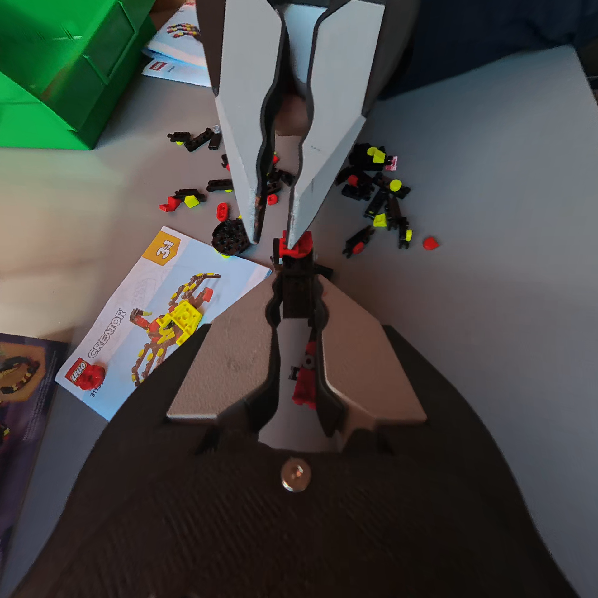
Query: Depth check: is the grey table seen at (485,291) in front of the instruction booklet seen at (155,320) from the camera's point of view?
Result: yes
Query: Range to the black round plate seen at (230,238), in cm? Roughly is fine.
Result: It's about 19 cm away.
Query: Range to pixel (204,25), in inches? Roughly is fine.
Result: The depth is 4 in.
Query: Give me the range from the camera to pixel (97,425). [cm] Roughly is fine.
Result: Roughly 16 cm from the viewpoint.
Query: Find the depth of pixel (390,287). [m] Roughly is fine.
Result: It's 0.17 m away.
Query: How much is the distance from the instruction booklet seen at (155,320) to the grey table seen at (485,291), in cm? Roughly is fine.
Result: Approximately 22 cm.
